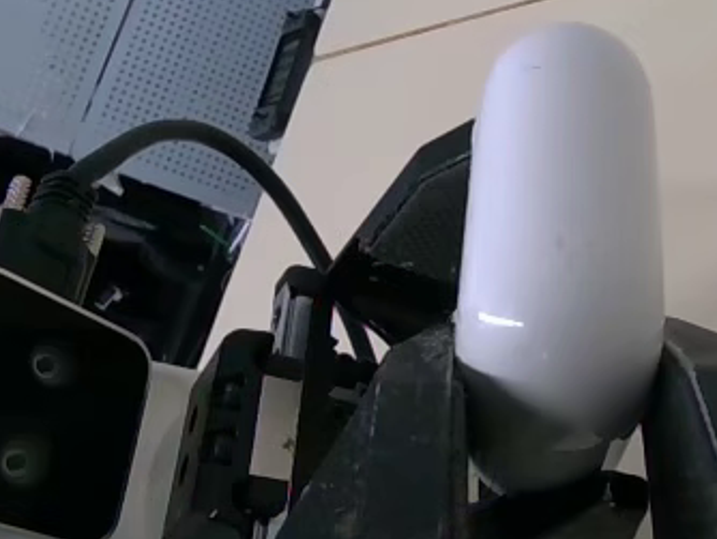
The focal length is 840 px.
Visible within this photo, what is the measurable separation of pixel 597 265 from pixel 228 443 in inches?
3.88

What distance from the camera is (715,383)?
68 mm

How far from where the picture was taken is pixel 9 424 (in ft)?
0.497

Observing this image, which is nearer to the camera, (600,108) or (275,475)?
(600,108)

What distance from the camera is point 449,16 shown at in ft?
1.688

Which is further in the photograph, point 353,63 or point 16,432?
point 353,63

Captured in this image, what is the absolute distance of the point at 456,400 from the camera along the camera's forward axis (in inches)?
2.84

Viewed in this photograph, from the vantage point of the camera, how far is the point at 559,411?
0.079 m

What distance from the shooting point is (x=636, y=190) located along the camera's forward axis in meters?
0.083

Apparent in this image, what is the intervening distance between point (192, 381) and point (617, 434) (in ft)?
0.427

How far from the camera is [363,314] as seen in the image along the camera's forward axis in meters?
0.184

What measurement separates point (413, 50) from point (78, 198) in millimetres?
399

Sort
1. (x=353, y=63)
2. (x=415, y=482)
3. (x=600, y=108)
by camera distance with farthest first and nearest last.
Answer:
(x=353, y=63) > (x=600, y=108) > (x=415, y=482)

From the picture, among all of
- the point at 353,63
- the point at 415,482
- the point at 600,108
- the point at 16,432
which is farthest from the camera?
the point at 353,63

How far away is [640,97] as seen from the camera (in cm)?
9.0

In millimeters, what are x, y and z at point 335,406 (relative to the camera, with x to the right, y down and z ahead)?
(-4, 28, 168)

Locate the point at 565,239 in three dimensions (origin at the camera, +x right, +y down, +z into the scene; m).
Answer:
(0.020, -0.003, 0.079)

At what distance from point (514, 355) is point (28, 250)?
123 mm

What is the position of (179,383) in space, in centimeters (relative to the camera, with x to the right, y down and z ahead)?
(-4.0, 2.6, 19.5)

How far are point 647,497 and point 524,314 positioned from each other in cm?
2.5

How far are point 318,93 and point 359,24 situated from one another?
2.66 inches

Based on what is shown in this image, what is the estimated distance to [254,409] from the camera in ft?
0.527
